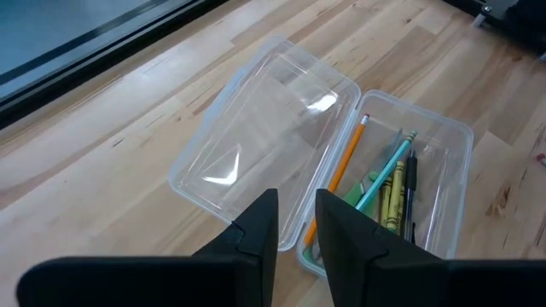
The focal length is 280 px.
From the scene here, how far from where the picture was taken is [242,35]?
40.6 cm

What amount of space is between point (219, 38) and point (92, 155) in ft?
0.756

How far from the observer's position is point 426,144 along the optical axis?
0.331 meters

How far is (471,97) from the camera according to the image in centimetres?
36.8

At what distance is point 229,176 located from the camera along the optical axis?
302 millimetres

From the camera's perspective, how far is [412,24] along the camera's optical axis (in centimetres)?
43.5

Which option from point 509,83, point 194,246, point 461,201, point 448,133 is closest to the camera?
point 194,246

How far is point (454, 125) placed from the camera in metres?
0.345

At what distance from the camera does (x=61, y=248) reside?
262mm

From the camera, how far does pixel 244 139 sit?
32.5 cm

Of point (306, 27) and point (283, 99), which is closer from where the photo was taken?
point (283, 99)

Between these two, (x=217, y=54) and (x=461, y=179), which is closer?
(x=461, y=179)

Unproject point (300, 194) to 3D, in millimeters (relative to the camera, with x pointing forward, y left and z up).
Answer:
(295, -27, -41)

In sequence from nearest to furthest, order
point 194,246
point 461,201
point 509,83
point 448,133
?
point 194,246 → point 461,201 → point 448,133 → point 509,83

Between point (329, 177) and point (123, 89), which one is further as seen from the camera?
point (123, 89)

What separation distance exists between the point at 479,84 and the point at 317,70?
0.225m

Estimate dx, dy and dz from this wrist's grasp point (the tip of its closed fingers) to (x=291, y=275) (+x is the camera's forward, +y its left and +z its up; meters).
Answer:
(0.149, -0.005, -0.093)

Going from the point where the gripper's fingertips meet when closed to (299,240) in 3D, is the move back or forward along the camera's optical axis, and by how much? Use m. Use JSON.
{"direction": "forward", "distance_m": 0.161}

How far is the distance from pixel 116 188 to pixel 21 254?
0.320 feet

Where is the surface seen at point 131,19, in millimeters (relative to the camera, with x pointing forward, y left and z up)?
(395, 207, 198)

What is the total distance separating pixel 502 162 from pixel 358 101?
182 millimetres

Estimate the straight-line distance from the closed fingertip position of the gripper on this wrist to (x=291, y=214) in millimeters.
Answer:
181

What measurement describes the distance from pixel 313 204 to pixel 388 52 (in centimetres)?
26.4

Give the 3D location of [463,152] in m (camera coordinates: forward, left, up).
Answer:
(0.327, -0.226, 0.005)

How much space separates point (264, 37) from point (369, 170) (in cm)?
24.7

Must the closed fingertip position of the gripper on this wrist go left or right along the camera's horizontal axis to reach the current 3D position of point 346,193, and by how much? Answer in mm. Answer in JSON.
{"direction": "right", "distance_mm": 67}

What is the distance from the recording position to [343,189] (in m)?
0.299
